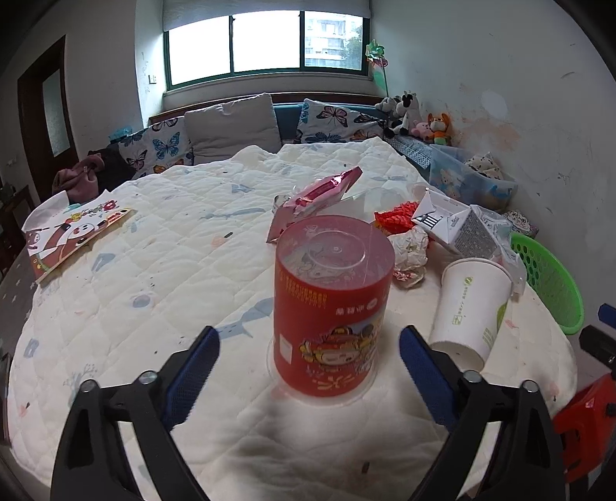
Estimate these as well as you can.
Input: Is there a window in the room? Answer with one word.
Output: Yes
Input: Distance of the quilted table at <152, 270> from the lens?
Output: 10 inches.
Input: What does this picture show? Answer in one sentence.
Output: A red canister with a cartoon design stands between two dark gripper fingers on a surface covered with a white quilted cloth, with other items around it.
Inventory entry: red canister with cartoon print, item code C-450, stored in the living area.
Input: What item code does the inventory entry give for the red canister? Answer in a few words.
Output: C-450
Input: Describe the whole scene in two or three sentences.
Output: A large surface with a white quilted cover fills much of the room, holding a red canister, a tilted paper cup, and a pile of wrappers and small packages. Behind it are patterned cushions, stuffed toys and a window with a blind partly pulled down. The dark fingers of a gripper reach in from the bottom of the view.
Input: The surface at <255, 295> or the upright red canister at <330, 309>, farther from camera?
Output: The surface at <255, 295>.
